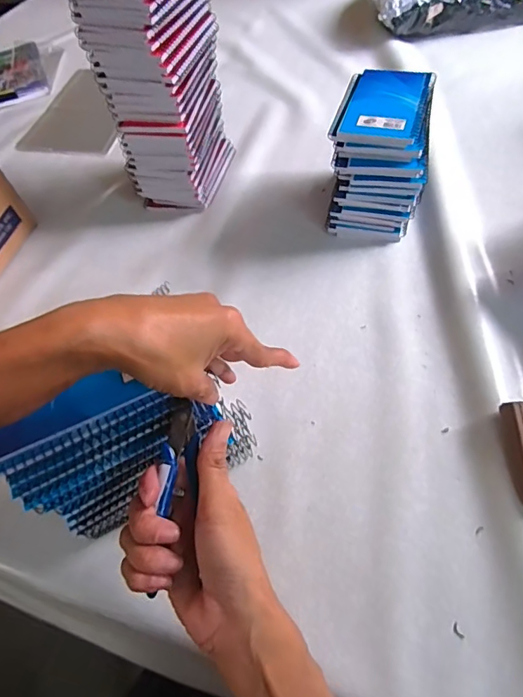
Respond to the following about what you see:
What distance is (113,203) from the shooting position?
26.54 inches

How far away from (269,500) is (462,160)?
0.536 m

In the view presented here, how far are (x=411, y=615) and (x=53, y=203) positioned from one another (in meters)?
0.677

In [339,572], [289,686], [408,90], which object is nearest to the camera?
[289,686]

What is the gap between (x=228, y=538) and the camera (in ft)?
0.957

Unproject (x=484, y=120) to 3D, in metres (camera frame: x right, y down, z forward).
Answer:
(0.347, -0.355, 0.664)

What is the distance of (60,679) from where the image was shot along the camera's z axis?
114.4 centimetres

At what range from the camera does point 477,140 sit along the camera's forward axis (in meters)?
0.645

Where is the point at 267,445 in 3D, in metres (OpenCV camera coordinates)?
(0.007, 0.091, 0.449)

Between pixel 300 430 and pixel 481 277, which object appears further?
pixel 481 277

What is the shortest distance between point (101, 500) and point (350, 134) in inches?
16.51

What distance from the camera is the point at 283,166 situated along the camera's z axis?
0.673 metres

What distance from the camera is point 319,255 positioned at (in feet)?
1.874

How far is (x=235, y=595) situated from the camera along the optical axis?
284mm

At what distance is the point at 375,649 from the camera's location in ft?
1.162

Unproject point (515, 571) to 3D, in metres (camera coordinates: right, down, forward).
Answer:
(0.198, 0.172, 0.360)

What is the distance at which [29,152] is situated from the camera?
0.771 m

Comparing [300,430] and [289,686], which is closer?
[289,686]

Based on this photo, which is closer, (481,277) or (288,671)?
(288,671)

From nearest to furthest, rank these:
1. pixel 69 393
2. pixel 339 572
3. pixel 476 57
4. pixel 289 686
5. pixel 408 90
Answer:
1. pixel 289 686
2. pixel 69 393
3. pixel 339 572
4. pixel 408 90
5. pixel 476 57

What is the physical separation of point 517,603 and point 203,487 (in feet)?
0.840

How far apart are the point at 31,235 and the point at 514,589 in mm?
688

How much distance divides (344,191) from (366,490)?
13.19 inches
